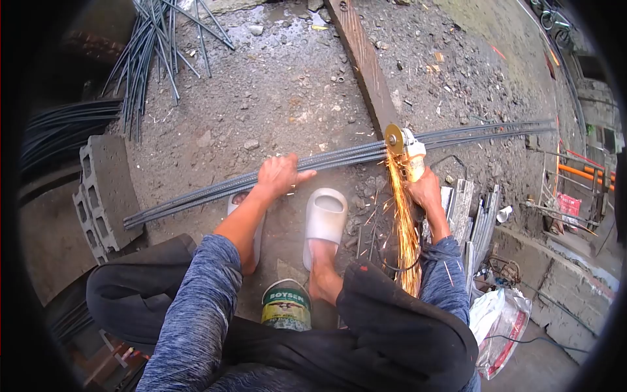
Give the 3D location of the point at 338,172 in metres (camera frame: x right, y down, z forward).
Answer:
(0.043, -0.073, 0.597)

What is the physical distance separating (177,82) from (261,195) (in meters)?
0.516

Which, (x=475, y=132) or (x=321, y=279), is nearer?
(x=321, y=279)

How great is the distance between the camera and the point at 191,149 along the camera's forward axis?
0.523m

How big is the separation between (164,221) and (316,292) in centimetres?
58.5

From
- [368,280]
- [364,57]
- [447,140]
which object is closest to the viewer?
[368,280]

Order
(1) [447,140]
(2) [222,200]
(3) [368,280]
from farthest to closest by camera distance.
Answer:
(1) [447,140] > (2) [222,200] > (3) [368,280]

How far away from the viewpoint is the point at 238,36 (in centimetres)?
45.4

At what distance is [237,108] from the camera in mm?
524

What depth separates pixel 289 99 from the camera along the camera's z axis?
21.33 inches

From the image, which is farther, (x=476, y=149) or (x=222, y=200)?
(x=476, y=149)

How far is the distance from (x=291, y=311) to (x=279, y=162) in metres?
0.428

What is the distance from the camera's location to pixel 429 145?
2.117 feet

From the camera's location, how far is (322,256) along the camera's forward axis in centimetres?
54.7

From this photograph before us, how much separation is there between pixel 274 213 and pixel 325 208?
0.160 meters

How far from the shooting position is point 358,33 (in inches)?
18.04

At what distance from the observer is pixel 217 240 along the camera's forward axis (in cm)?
28.4

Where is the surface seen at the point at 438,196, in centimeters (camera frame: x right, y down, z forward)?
(29.0, -0.2, 45.2)

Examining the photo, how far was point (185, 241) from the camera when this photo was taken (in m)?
0.322

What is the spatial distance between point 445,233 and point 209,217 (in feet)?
2.219

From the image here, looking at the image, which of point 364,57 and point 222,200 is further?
point 222,200

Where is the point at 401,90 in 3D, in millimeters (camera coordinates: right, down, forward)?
(267, -367, 587)

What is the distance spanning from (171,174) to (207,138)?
0.606 ft
